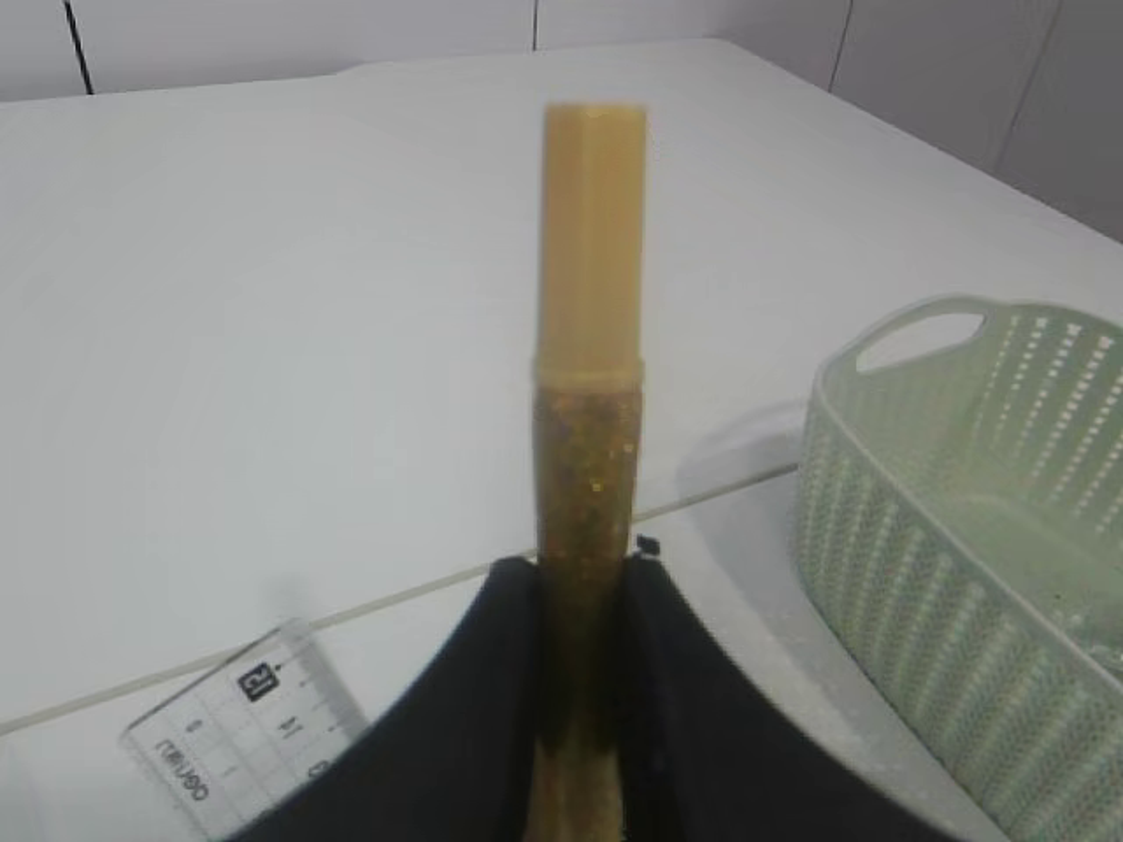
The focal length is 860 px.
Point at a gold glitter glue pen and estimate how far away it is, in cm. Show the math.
Position in the image: (588, 351)
Endpoints: (533, 471), (635, 474)
Size in pixels = √((635 − 533)² + (474 − 471)²) = 102 px
Actual size ≈ 1.3 cm
Distance from the camera = focal length × actual size / size in pixels = 860 × 1.3 / 102 = 11.0 cm
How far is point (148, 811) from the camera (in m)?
0.258
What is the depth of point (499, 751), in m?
0.075
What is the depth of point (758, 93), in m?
0.804
